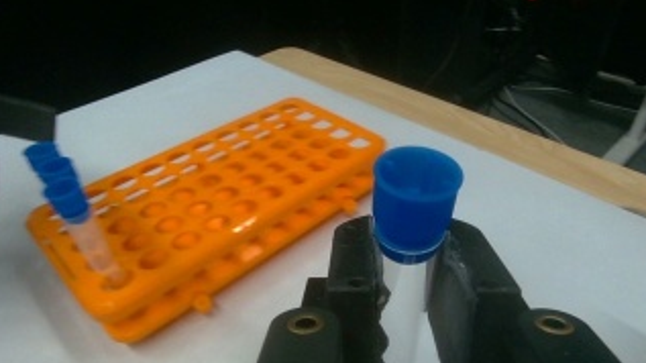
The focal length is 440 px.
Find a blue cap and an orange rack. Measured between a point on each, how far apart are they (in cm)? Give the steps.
Blue cap: pixel (418, 176), depth ~ 7.6 cm
Orange rack: pixel (206, 206), depth ~ 30.7 cm
Offset across the image ~ 11.6 cm
Depth offset = 30.7 - 7.6 = 23.1 cm
Straight-line distance = sqrt(offset across the image**2 + depth offset**2) = sqrt(11.6**2 + 23.1**2) = 25.8 cm
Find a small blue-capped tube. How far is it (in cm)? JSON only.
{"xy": [64, 196], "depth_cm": 20.4}
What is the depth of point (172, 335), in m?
0.283
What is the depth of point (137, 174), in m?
0.331
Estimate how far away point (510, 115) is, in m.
1.758
